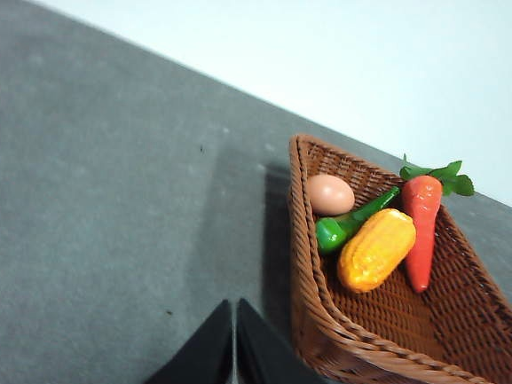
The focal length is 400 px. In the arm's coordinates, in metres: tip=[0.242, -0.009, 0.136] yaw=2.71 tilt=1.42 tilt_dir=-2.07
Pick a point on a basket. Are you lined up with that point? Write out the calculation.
Basket: pixel (317, 337)
Spot straight below the gripper: below the image
Offset right in the image ≈ 0.084 m
Offset up in the image ≈ 0.083 m
Image right, in the arm's axes = (cos(yaw), sin(yaw)) = (cos(2.71), sin(2.71)) = (-0.908, 0.418)
Image up, in the arm's axes = (-sin(yaw), cos(yaw)) = (-0.418, -0.908)
Move = offset right × image right + offset up × image up = 0.084 × (-0.908, 0.418) + 0.083 × (-0.418, -0.908) = (-0.111, -0.040) m
Target = tip + move = (0.242, -0.009) + (-0.111, -0.040) = (0.131, -0.049) m
Length of the move = √((-0.111)² + (-0.040)²) = 0.118 m
Lined up (within 0.02 m)? 0.118 ≥ 0.02, so no
